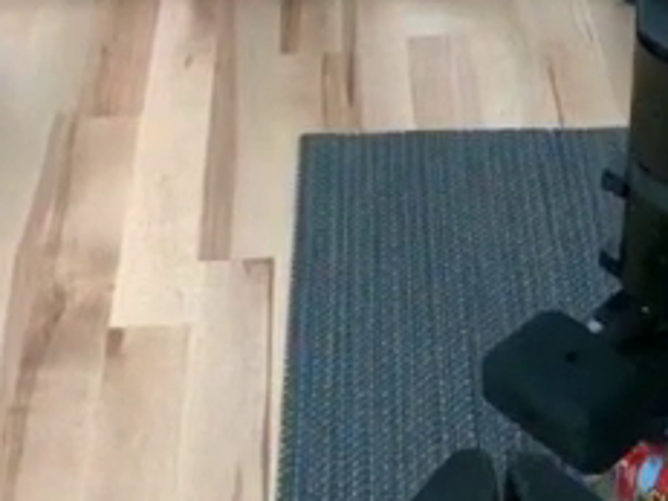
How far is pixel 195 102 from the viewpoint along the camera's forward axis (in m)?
0.628

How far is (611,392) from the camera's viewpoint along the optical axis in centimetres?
32.3

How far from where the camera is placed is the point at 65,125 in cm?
62.1

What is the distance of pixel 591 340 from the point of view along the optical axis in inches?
13.53

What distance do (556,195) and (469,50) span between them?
14.6cm

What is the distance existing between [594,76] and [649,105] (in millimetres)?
346

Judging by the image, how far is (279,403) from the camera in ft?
1.544

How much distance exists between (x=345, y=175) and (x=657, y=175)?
0.289m

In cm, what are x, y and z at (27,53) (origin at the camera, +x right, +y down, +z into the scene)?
(-20.8, -13.3, 67.2)

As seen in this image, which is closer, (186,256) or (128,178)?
(186,256)

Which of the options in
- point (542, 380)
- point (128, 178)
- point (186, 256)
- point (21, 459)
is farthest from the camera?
point (128, 178)

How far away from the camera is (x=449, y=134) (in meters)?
0.595

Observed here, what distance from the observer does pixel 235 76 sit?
64.4cm

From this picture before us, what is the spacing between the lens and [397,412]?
1.515ft

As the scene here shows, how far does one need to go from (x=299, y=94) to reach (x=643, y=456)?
0.339 meters

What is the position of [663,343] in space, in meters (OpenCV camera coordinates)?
(0.124, 0.035, 0.340)

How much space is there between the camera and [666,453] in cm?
39.7

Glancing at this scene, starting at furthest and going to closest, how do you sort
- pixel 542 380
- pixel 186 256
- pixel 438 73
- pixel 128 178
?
pixel 438 73 > pixel 128 178 > pixel 186 256 > pixel 542 380

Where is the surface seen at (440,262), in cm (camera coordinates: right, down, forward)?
(6.1, 0.7, 52.6)

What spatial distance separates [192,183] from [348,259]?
0.372ft

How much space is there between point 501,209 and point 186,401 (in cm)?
21.2

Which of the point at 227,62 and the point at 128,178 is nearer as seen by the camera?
the point at 128,178

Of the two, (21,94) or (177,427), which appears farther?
(21,94)
